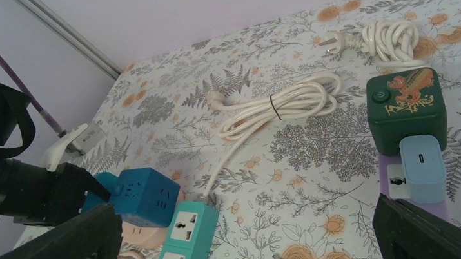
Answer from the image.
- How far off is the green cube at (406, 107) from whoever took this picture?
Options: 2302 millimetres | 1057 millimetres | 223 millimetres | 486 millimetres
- 223 millimetres
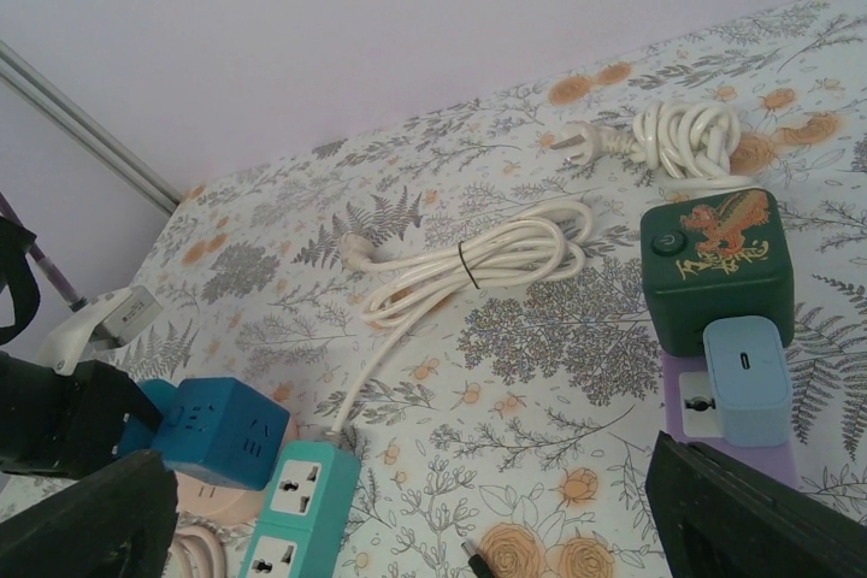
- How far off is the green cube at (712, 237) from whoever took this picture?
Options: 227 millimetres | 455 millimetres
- 227 millimetres
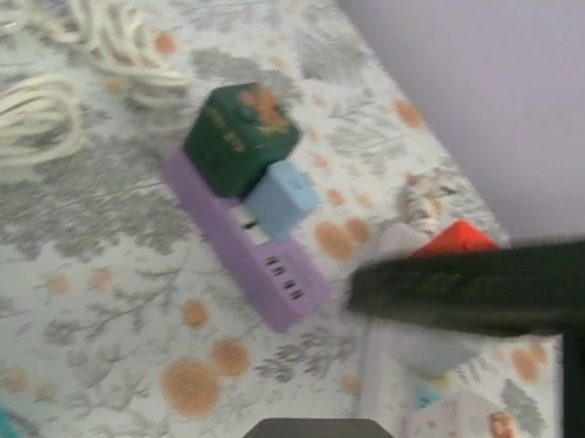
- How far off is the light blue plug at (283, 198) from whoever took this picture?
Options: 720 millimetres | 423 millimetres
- 423 millimetres
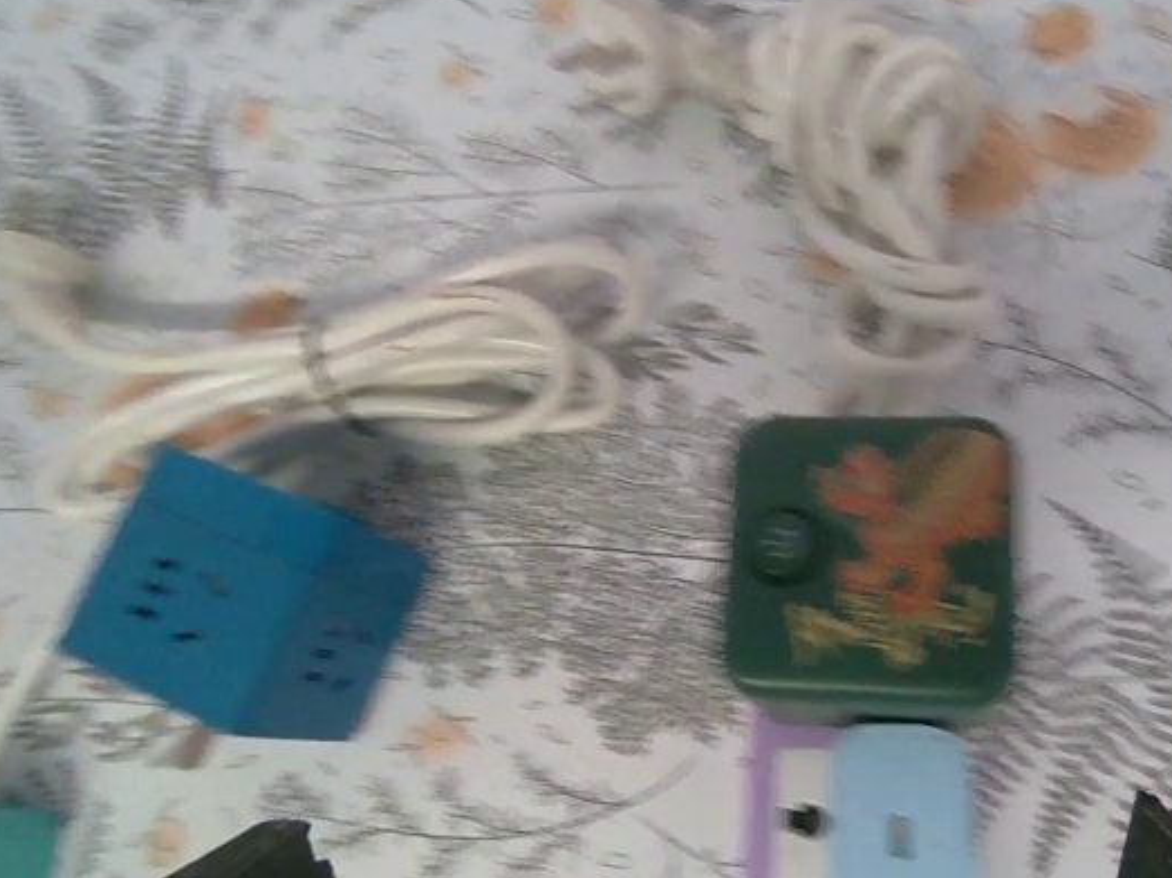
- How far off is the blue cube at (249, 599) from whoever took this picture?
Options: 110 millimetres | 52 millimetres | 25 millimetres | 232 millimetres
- 232 millimetres
